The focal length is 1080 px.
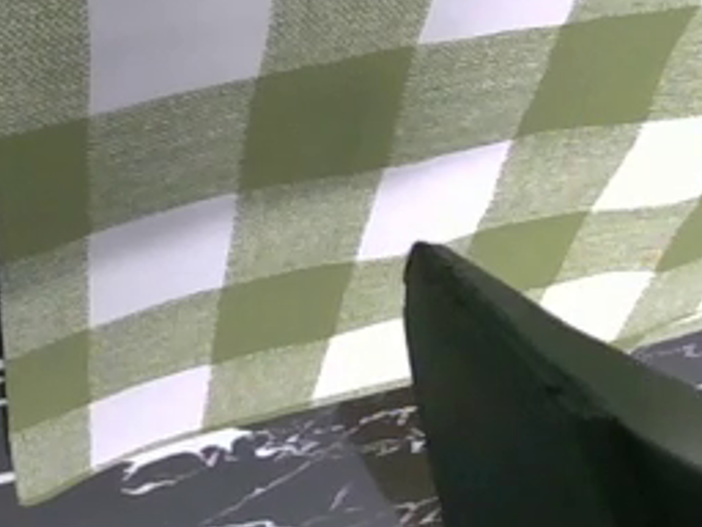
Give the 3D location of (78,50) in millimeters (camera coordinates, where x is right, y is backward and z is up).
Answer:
(-32, -124, 25)

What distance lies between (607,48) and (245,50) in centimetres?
6.0

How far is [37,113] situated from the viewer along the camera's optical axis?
0.426 ft

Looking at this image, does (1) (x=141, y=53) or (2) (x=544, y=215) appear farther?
(2) (x=544, y=215)

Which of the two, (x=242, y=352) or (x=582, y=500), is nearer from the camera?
(x=582, y=500)

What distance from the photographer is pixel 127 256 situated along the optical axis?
0.163 meters

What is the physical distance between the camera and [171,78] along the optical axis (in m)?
0.134

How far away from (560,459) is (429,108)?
74mm

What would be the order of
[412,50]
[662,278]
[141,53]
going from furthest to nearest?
[662,278] > [412,50] > [141,53]

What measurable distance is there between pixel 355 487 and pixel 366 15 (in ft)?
0.554

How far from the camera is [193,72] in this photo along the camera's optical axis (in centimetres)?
13.4

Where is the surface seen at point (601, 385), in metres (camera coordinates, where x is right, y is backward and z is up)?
(0.021, -0.100, -0.010)

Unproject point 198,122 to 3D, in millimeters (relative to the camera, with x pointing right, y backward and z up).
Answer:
(-21, -143, 19)

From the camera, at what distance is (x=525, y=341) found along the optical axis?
11.1 cm

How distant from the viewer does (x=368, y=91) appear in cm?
15.2

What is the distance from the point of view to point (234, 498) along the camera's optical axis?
0.848 feet

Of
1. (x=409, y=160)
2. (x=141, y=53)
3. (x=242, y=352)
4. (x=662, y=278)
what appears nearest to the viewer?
(x=141, y=53)

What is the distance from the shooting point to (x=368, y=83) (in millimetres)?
151

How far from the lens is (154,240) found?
16.1cm

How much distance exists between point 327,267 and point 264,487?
0.091 m

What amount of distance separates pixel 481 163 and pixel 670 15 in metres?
0.036

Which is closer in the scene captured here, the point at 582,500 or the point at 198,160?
the point at 582,500

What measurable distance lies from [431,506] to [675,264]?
0.368 ft
